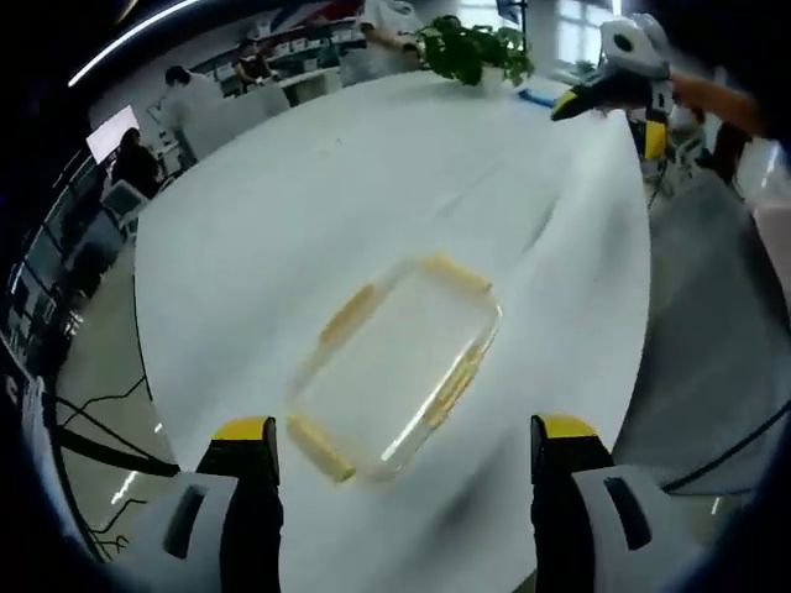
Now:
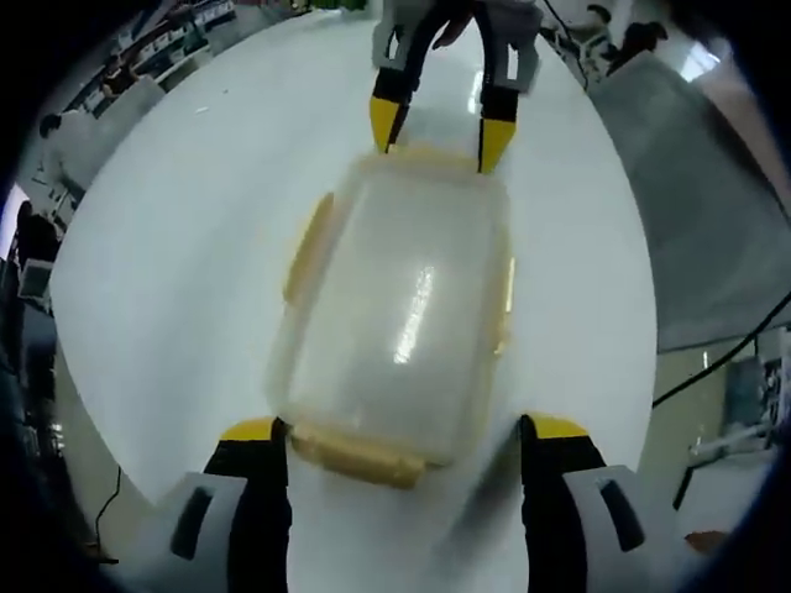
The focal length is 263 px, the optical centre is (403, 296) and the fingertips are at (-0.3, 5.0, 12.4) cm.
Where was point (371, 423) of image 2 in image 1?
[338, 435]
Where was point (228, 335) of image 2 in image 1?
[275, 346]
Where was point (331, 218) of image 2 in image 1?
[368, 300]
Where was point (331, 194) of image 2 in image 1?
[372, 285]
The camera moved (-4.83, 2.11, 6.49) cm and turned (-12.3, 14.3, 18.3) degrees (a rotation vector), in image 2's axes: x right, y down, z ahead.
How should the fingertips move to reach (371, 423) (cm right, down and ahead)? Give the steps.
In image 1: (338, 435)
Lens distortion: large, but it mostly cancels out here
Corrected for the turn = (338, 435) rotated by (12.3, -14.3, -18.3) degrees = (313, 400)
Shift in x = 313 − 371 = -58 px
Pixels from centre = 313 − 403 = -90 px
Depth = (focal length × move right − pixels from centre × move ahead) ÷ shift = (263 × (-4.83) − (-90) × 6.49) ÷ (-58) = (-1270.29 − (-584.1)) ÷ (-58) = -686.19 ÷ (-58) = 11.8 cm
Right of the camera ≈ -1.6 cm
Down from the camera ≈ 6.3 cm
Offset = (right, down, depth) − fingertips = (-1.6, 6.3, 11.8) − (-0.3, 5.0, 12.4) = (-1.3, 1.3, -0.6) cm
Between the fingers? maybe
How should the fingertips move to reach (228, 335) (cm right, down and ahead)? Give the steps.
In image 1: (275, 346)
Lens distortion: too large to triangulate
Estimated depth ≈ 13.3 cm
Right of the camera ≈ -10.7 cm
Down from the camera ≈ 2.4 cm
Offset = (right, down, depth) − fingertips = (-10.7, 2.4, 13.3) − (-0.3, 5.0, 12.4) = (-10.4, -2.6, 0.9) cm
Between the fingers? no
